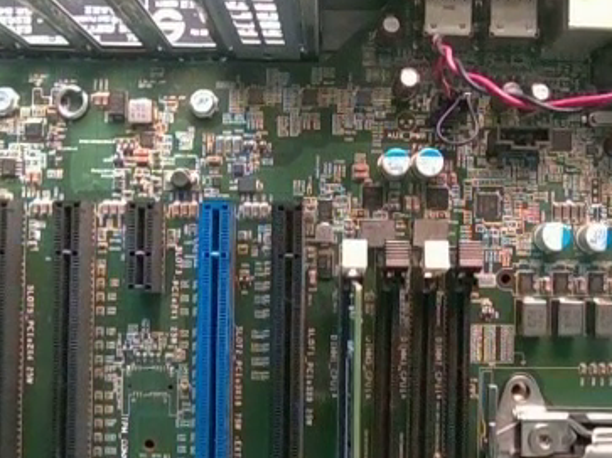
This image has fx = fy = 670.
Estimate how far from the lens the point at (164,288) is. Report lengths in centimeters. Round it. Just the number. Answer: 19
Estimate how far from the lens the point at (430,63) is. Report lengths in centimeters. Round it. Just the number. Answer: 19
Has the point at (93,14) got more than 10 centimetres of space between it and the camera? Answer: Yes.
